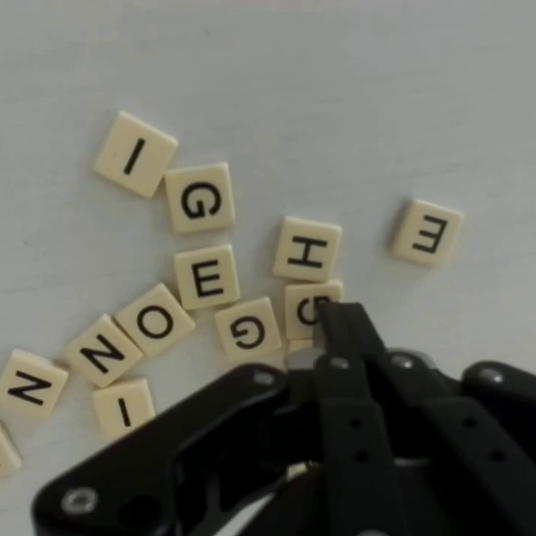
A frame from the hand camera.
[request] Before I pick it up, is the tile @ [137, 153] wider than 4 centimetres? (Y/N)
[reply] N
